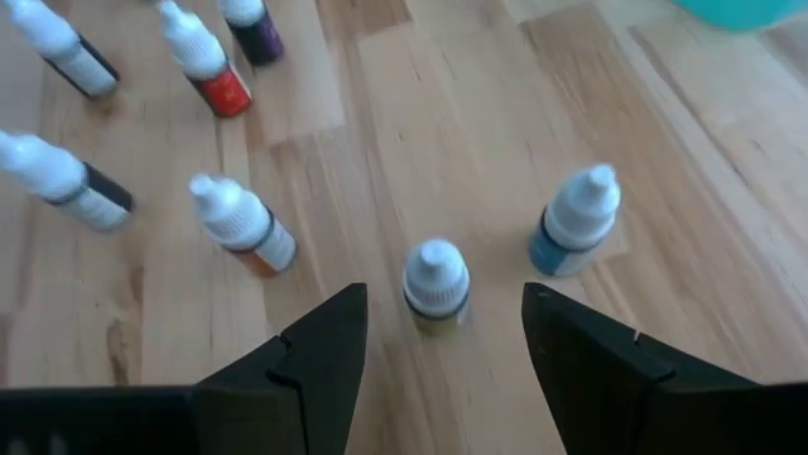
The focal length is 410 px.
Q: Would the little bottle at x=208, y=70 need a longer hook than the small white-capped bottle at x=436, y=272 to pull it in to the camera?
A: yes
Q: Does the little bottle at x=208, y=70 fail to be nearer the camera than the small white-capped bottle at x=436, y=272?
A: yes
Q: If a tool sweeps the little bottle at x=208, y=70 rightward in the camera image, does the little bottle at x=208, y=70 get closer to the small white-capped bottle at x=436, y=272?
A: yes
Q: If the little bottle at x=208, y=70 is struck on the side facing toward the small white-capped bottle at x=436, y=272, which way does it get knocked from the camera's view, left or right?
A: left
Q: Viewed upside down, would the small white-capped bottle at x=436, y=272 look lower in the photo than the little bottle at x=208, y=70?
A: no
